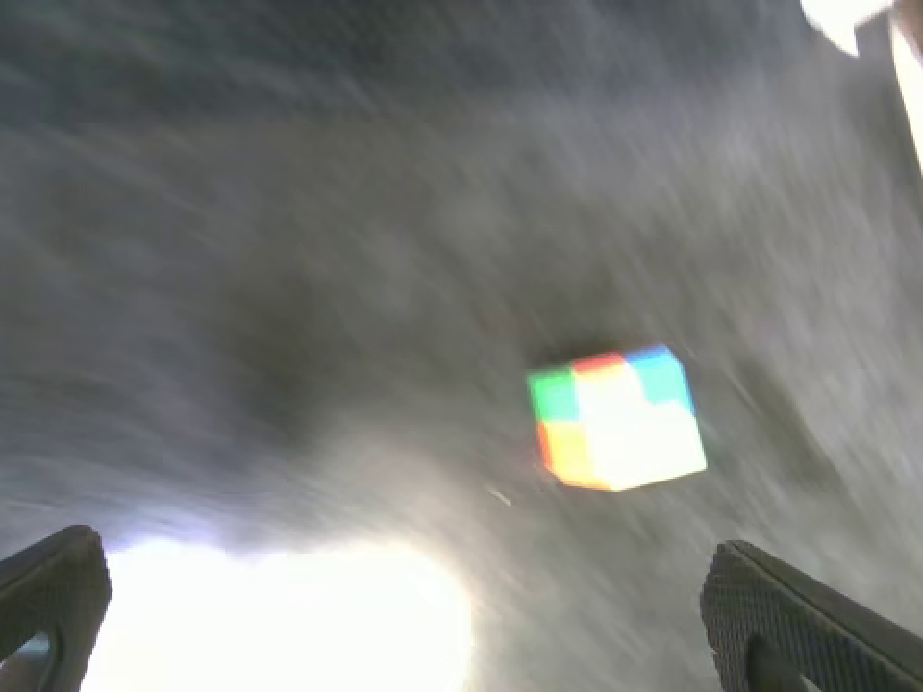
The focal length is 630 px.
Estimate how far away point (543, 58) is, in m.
0.358
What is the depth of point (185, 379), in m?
0.284
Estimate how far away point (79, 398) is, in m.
0.273
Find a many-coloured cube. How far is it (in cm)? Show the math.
Position in the image: (618, 418)
Edges: (540, 439), (691, 403)
Span in pixels = √((691 - 540)² + (439 - 403)²) = 155 px
Real span ≈ 7.3 cm
Depth = focal length · real span / span in pixels = 630 · 7.3 / 155 = 29.7 cm
